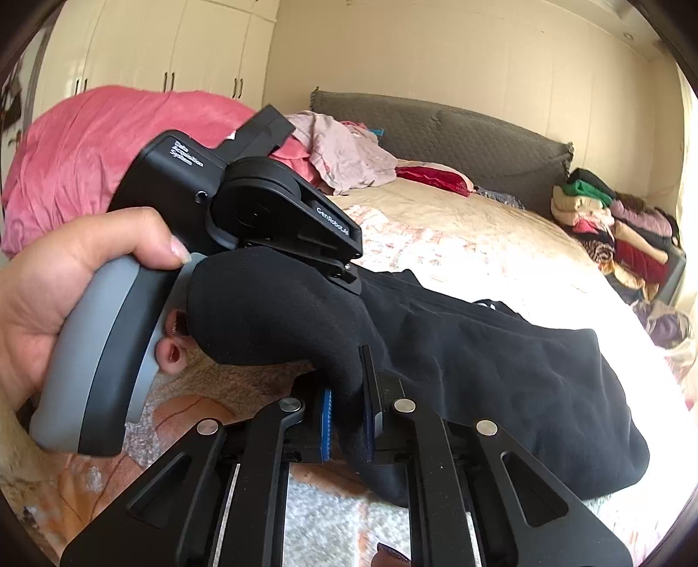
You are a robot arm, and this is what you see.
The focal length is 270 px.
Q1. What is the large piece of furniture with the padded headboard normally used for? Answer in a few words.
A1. Sleeping or resting on

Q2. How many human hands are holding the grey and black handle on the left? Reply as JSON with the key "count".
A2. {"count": 1}

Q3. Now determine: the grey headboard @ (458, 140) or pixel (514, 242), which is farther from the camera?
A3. The grey headboard @ (458, 140).

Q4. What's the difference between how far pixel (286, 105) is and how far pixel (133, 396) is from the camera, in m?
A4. 2.109 meters.

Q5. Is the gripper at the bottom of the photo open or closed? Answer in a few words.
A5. Nearly closed, pinching black fabric

